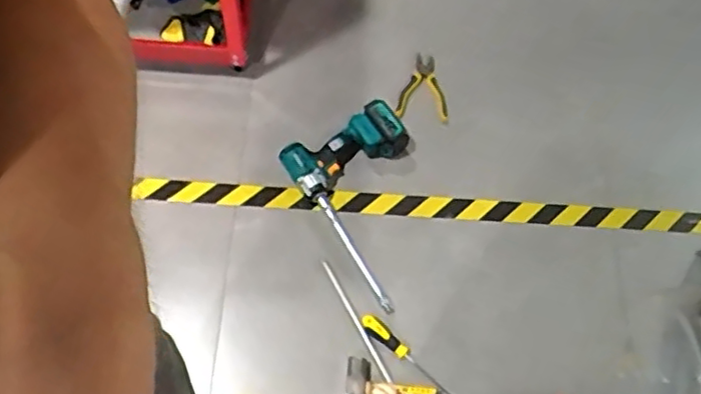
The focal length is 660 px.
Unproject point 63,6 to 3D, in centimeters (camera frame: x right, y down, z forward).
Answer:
(-11.3, -7.5, 26.0)

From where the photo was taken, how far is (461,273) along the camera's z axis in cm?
131.5

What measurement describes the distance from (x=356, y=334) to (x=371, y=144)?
0.39 meters

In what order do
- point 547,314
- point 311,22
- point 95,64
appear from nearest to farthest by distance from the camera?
point 95,64
point 547,314
point 311,22

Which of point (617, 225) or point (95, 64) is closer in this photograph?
point (95, 64)

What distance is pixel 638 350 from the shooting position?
1.16m

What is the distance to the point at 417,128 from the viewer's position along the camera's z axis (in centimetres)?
150.5

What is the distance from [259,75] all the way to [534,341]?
80.1cm

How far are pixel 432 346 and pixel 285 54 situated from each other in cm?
71.7

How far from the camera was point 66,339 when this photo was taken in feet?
0.51

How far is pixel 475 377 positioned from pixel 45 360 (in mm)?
1199

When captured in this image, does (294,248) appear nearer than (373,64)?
Yes

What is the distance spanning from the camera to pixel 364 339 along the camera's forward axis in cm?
123.2

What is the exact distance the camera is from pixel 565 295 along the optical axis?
1.25m

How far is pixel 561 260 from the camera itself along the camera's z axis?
1283 millimetres

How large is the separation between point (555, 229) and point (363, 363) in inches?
18.33

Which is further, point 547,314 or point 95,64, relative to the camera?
point 547,314

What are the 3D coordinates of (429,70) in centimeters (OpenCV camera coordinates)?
(17.4, -28.1, 146.1)

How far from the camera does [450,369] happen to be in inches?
50.40

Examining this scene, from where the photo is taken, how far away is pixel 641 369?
1.16m

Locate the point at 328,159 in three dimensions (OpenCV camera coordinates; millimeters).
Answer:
(-45, -78, 1372)

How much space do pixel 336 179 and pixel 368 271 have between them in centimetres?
20.6

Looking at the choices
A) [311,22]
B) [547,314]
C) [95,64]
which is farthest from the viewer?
[311,22]
